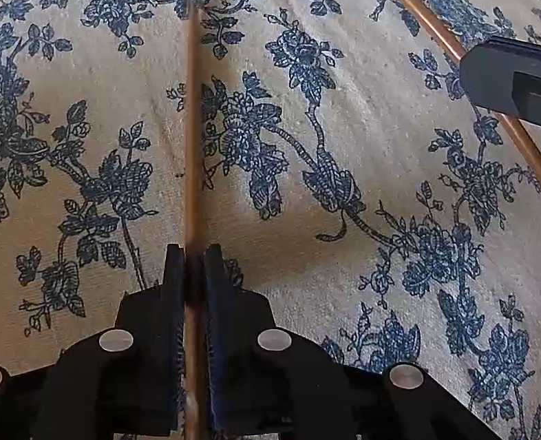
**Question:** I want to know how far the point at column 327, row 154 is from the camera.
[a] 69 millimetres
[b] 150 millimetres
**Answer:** b

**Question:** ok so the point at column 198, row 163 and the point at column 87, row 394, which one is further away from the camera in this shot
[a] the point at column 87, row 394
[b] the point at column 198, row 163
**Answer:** b

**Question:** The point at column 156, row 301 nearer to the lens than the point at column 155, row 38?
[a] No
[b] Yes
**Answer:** b

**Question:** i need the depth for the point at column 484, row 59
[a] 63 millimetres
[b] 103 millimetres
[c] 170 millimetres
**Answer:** b

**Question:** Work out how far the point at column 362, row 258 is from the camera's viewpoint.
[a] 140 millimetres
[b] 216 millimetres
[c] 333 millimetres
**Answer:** a

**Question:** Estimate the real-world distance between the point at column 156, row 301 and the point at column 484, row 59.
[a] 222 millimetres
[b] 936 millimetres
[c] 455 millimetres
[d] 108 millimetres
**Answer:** d

